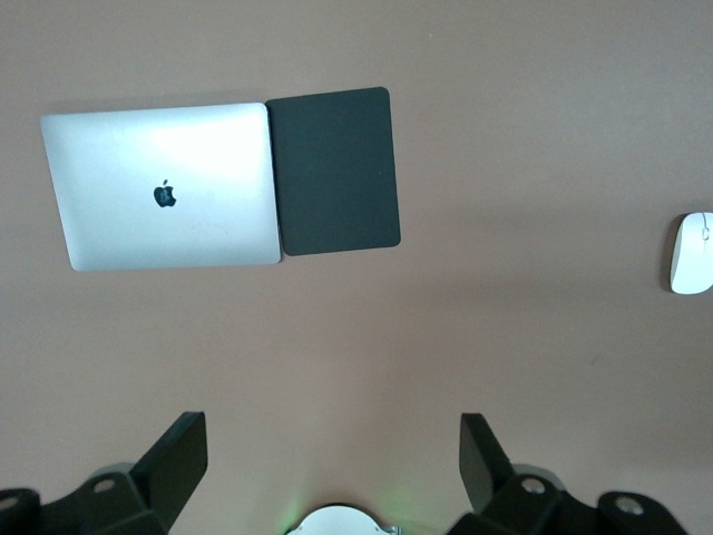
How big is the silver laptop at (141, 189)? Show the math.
Real span: about 30.3 cm
Edges: (55, 195), (273, 182)
Apparent span = sqrt((273 - 55)^2 + (195 - 182)^2) = 218 px
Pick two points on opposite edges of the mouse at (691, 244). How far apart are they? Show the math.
Real span: about 11.1 cm
Edges: (691, 214), (691, 293)
Apparent span = 293 - 214 = 79 px
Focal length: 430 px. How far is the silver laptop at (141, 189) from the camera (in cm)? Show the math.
Distance from the camera = focal length * real span / apparent span = 430 * 30.3 / 218 = 59.8 cm
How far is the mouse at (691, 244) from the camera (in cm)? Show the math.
Distance from the camera = focal length * real span / apparent span = 430 * 11.1 / 79 = 60.4 cm
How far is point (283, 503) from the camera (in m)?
0.71
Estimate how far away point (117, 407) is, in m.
0.67
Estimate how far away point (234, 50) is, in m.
0.54
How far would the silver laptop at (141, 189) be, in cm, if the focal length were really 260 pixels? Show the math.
Distance from the camera = focal length * real span / apparent span = 260 * 30.3 / 218 = 36.1 cm
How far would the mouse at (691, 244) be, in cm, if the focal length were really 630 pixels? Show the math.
Distance from the camera = focal length * real span / apparent span = 630 * 11.1 / 79 = 88.5 cm
